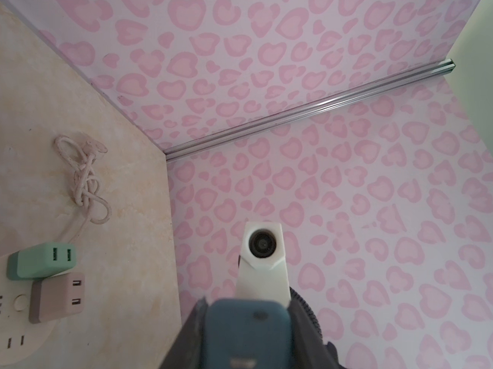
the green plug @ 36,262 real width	34 mm.
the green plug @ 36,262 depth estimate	257 mm.
